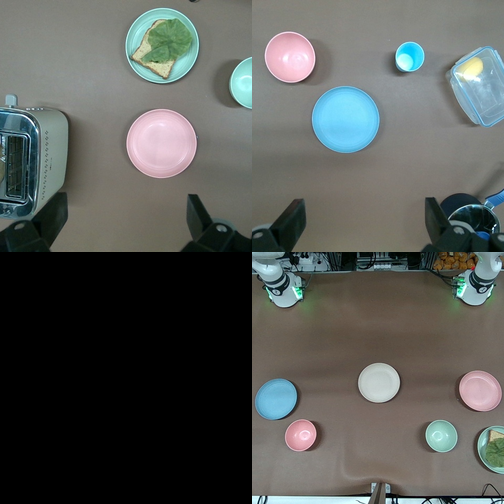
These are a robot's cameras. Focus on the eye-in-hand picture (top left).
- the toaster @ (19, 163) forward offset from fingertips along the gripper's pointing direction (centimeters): 29.2
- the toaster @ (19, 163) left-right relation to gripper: left
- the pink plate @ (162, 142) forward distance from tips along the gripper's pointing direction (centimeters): 43.9
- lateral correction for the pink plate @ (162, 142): right
